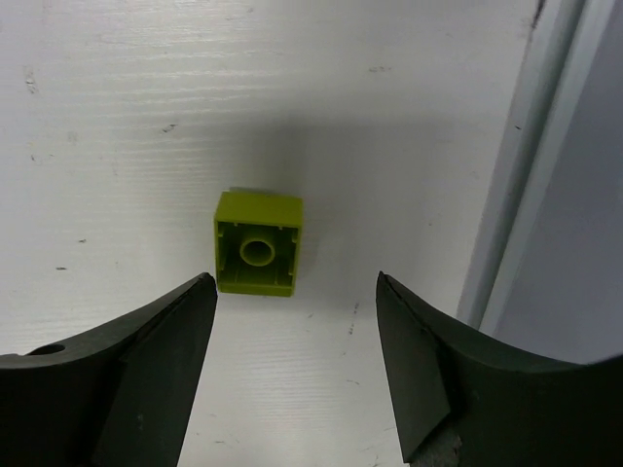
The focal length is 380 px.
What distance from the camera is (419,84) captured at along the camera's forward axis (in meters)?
0.132

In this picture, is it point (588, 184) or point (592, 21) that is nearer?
point (592, 21)

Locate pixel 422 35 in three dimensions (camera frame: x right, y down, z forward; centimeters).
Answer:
(3.6, -6.6, 12.3)

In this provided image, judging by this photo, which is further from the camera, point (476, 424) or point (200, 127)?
point (200, 127)

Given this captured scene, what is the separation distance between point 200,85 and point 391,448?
289mm

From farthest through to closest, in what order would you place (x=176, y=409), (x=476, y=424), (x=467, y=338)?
(x=176, y=409)
(x=467, y=338)
(x=476, y=424)

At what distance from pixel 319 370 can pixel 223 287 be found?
103 millimetres

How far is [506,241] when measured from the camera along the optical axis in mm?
177

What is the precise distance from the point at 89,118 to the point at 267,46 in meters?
0.069

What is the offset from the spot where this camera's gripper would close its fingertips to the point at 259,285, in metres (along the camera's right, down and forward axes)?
(-0.015, 0.002, 0.006)

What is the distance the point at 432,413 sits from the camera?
0.080 meters

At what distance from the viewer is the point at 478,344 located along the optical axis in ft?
0.263

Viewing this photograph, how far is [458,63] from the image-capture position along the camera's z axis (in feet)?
0.420

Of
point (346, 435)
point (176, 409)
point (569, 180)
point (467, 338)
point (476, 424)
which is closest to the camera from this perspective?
point (476, 424)

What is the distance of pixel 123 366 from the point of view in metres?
0.077

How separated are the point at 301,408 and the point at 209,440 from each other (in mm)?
80

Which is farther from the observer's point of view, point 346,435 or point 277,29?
point 346,435

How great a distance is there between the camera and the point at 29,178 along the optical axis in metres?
0.148

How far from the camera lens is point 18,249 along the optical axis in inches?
6.66

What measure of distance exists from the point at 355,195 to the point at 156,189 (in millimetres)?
81

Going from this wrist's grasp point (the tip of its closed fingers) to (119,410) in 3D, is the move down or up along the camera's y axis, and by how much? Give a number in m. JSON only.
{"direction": "down", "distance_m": 0.018}

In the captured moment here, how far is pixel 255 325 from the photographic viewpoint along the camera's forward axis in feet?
0.668

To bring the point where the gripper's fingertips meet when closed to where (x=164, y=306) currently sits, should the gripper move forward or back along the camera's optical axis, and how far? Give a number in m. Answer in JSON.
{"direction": "back", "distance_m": 0.045}

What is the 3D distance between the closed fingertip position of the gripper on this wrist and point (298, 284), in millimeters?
38

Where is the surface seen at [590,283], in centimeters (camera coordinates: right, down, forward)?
(13.6, 2.2, 18.4)

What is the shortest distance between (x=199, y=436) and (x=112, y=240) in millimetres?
178

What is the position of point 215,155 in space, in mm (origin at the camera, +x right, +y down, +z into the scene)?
(-37, -32, 145)
